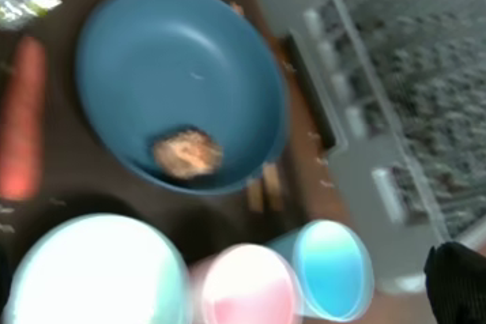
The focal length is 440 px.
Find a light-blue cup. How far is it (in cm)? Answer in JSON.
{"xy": [323, 249], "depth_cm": 38.5}
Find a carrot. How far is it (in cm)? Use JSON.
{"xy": [15, 170], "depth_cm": 31.6}
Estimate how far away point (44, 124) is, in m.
0.363
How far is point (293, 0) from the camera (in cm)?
50.8
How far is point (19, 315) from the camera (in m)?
0.279
